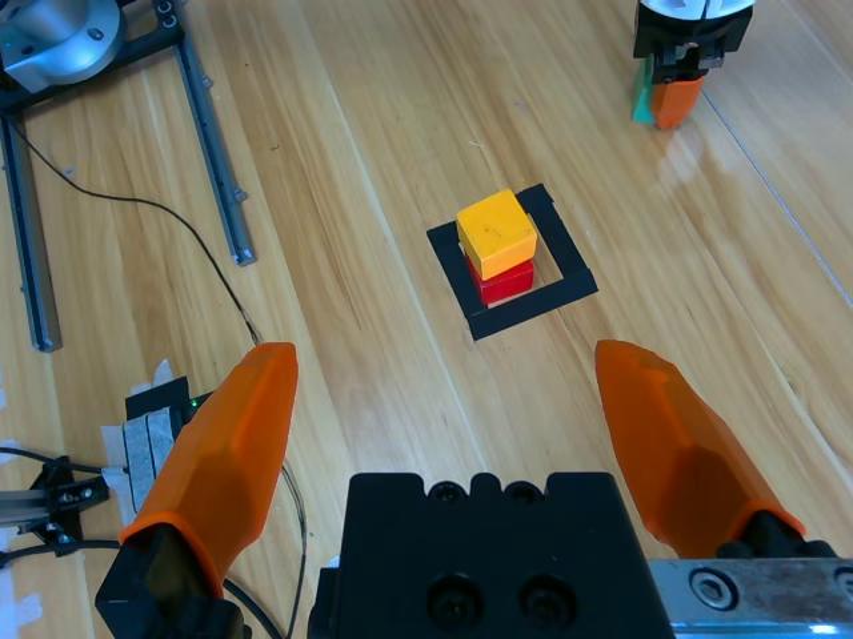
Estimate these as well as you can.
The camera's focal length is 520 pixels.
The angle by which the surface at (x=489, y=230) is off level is 2 deg.
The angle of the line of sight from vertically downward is 18 deg.
